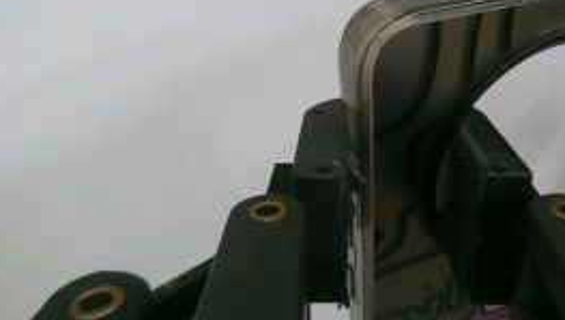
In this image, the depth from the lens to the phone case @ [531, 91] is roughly 35.3 centimeters.
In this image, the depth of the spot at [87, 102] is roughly 28.5 centimeters.
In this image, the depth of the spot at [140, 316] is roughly 6.0 centimeters.
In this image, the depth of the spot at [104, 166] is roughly 26.8 centimeters.
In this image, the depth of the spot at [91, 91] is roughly 28.9 centimeters.
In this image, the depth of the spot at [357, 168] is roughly 8.5 centimeters.
